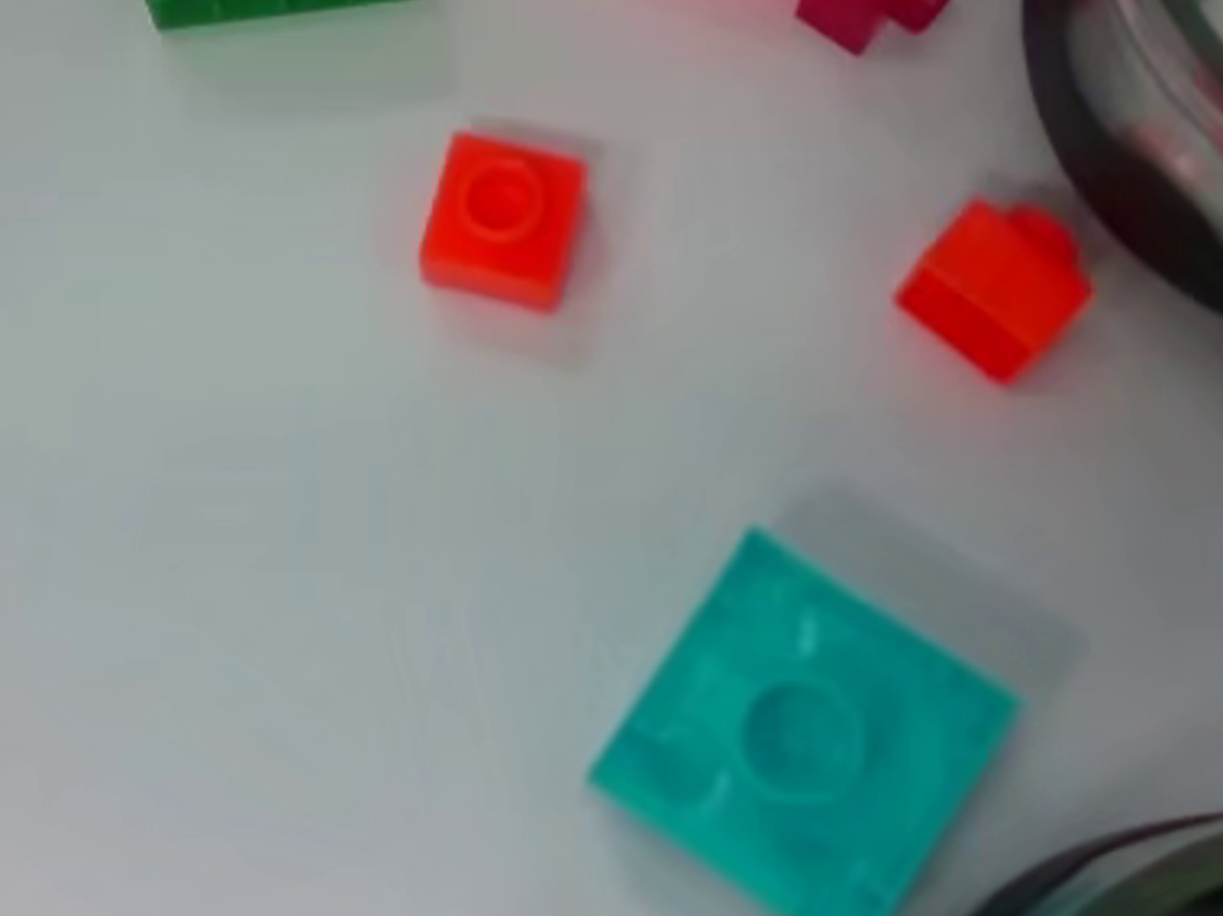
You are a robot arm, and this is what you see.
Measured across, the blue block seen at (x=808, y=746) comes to 0.03 meters.
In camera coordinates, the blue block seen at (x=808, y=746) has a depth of 0.20 meters.
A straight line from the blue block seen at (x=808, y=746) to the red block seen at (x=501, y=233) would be 0.06 meters long.
